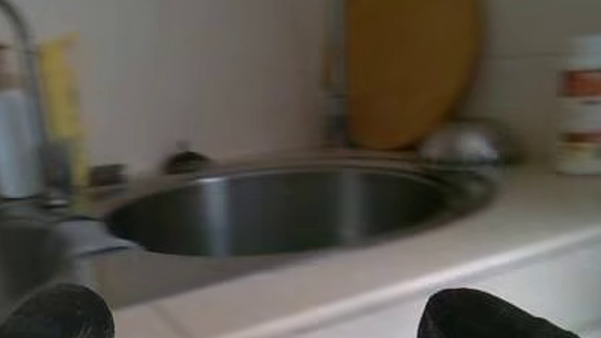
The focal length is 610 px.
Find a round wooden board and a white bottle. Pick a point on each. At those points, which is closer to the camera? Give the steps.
Round wooden board: pixel (409, 37), depth ~ 79.6 cm
White bottle: pixel (588, 104), depth ~ 58.8 cm
Compare the depths: 58.8 < 79.6
Answer: white bottle
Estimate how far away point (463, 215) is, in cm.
52.6
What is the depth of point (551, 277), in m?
0.44
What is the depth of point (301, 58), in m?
0.89
